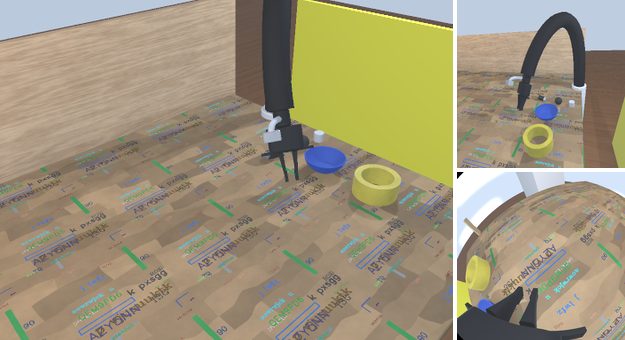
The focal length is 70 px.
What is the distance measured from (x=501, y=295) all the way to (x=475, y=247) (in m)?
0.320

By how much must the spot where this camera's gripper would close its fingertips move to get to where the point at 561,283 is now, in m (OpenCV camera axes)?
(0.058, -0.007, 0.017)

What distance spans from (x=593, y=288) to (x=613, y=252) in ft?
0.331

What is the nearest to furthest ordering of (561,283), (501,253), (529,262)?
(561,283) < (529,262) < (501,253)

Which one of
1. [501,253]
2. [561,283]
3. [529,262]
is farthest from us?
[501,253]

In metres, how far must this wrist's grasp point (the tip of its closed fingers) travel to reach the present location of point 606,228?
0.253

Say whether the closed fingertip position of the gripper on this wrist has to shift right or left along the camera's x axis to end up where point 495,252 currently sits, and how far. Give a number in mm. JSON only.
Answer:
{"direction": "left", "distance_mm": 127}

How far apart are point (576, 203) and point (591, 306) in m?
0.332

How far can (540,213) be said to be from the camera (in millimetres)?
231

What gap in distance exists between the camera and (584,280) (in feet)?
0.378

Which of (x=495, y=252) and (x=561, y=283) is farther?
(x=495, y=252)

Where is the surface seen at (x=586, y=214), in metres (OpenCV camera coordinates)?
(0.145, -0.137, 0.179)

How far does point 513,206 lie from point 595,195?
463mm

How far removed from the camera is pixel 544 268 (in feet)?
0.484

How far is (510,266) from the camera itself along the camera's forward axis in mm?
172

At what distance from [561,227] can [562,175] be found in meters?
1.472

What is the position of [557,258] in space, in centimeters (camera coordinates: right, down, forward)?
(3.3, 0.4, 14.9)

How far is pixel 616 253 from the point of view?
109 mm

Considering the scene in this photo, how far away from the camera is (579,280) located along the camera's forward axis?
0.119 m

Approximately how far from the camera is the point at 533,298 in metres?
0.078

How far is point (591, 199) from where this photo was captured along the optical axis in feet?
0.705

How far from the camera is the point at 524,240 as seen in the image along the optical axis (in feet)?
0.635

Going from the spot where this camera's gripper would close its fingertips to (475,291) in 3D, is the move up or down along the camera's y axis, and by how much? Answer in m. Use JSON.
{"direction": "down", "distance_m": 0.069}

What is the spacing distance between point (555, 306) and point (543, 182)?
1339 millimetres

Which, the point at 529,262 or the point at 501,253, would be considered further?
the point at 501,253

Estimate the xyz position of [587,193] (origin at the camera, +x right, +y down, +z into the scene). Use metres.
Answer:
(0.253, -0.360, 0.248)

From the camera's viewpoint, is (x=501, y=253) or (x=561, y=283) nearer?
(x=561, y=283)
